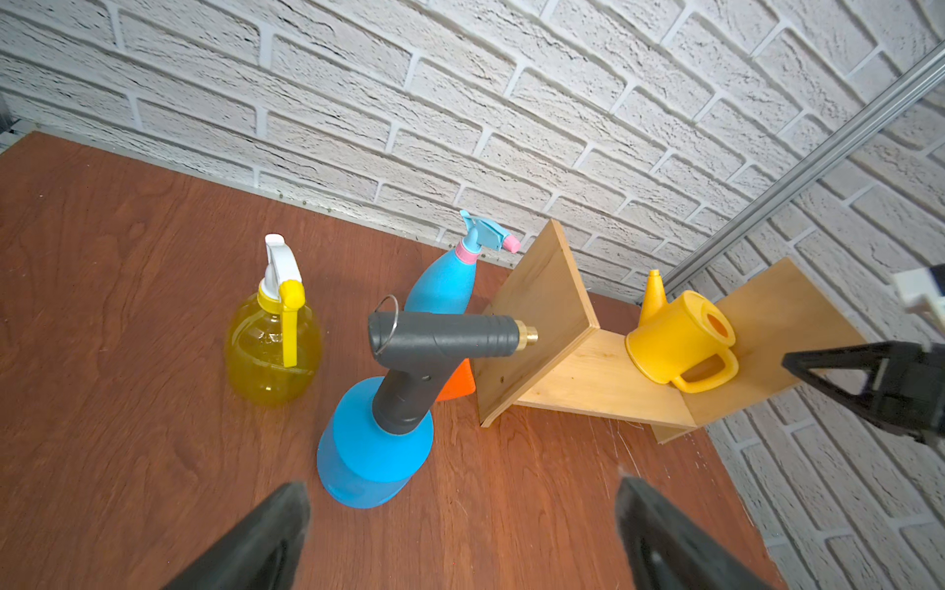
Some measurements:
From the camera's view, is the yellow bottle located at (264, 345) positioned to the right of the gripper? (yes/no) No.
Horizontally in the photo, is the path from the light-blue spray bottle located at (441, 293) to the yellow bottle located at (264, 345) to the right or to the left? left
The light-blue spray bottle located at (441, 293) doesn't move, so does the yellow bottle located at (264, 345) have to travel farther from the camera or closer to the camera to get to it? farther
